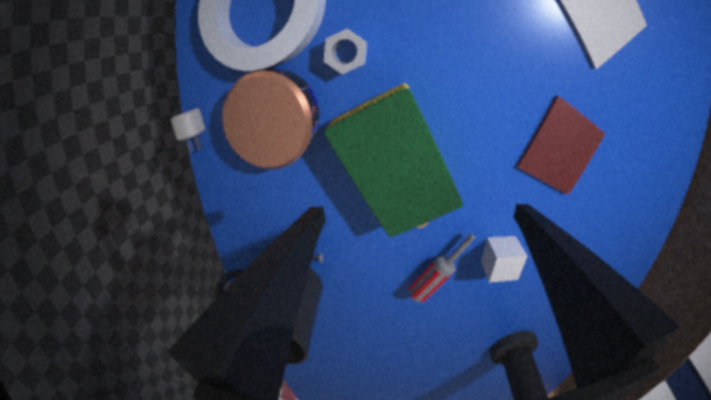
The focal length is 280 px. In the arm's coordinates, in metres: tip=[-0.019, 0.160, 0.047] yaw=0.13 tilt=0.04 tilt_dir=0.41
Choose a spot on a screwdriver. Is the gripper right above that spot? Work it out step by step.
Screwdriver: at (436, 273)
Where the gripper would land: (410, 151)
Offset right in the image ~ 0.032 m
Offset up in the image ~ -0.144 m
Image right, in the arm's axes = (cos(yaw), sin(yaw)) = (cos(0.13), sin(0.13)) = (0.992, 0.130)
Image up, in the arm's axes = (-sin(yaw), cos(yaw)) = (-0.130, 0.992)
Move = offset right * image right + offset up * image up = 0.032 * (0.992, 0.130) + (-0.144) * (-0.130, 0.992) = (0.050, -0.139) m
New position = tip + move = (-0.019, 0.160) + (0.050, -0.139) = (0.031, 0.021) m
Distance to move = sqrt(0.050**2 + (-0.139)**2) = 0.148 m
Lined up (within 0.02 m)? 0.148 >= 0.02, so no
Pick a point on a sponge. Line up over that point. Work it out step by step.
Sponge: at (395, 161)
Where the gripper would land: (410, 151)
Offset right in the image ~ -0.011 m
Offset up in the image ~ -0.009 m
Image right, in the arm's axes = (cos(yaw), sin(yaw)) = (cos(0.13), sin(0.13)) = (0.992, 0.130)
Image up, in the arm's axes = (-sin(yaw), cos(yaw)) = (-0.130, 0.992)
Move = offset right * image right + offset up * image up = -0.011 * (0.992, 0.130) + (-0.009) * (-0.130, 0.992) = (-0.010, -0.010) m
New position = tip + move = (-0.019, 0.160) + (-0.010, -0.010) = (-0.029, 0.150) m
Distance to move = sqrt((-0.010)**2 + (-0.010)**2) = 0.014 m
Lined up already (within 0.02 m)? 0.014 < 0.02, so yes
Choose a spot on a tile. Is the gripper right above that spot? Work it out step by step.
Tile: at (561, 147)
Where the gripper would land: (410, 151)
Offset right in the image ~ 0.159 m
Offset up in the image ~ -0.008 m
Image right, in the arm's axes = (cos(yaw), sin(yaw)) = (cos(0.13), sin(0.13)) = (0.992, 0.130)
Image up, in the arm's axes = (-sin(yaw), cos(yaw)) = (-0.130, 0.992)
Move = offset right * image right + offset up * image up = 0.159 * (0.992, 0.130) + (-0.008) * (-0.130, 0.992) = (0.159, 0.013) m
New position = tip + move = (-0.019, 0.160) + (0.159, 0.013) = (0.140, 0.173) m
Distance to move = sqrt(0.159**2 + 0.013**2) = 0.160 m
Lined up (within 0.02 m)? 0.160 >= 0.02, so no
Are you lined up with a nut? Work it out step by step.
Nut: at (331, 51)
Where the gripper would land: (410, 151)
Offset right in the image ~ -0.060 m
Offset up in the image ~ 0.078 m
Image right, in the arm's axes = (cos(yaw), sin(yaw)) = (cos(0.13), sin(0.13)) = (0.992, 0.130)
Image up, in the arm's axes = (-sin(yaw), cos(yaw)) = (-0.130, 0.992)
Move = offset right * image right + offset up * image up = -0.060 * (0.992, 0.130) + 0.078 * (-0.130, 0.992) = (-0.070, 0.070) m
New position = tip + move = (-0.019, 0.160) + (-0.070, 0.070) = (-0.089, 0.230) m
Distance to move = sqrt((-0.070)**2 + 0.070**2) = 0.099 m
Lined up (within 0.02 m)? 0.099 >= 0.02, so no
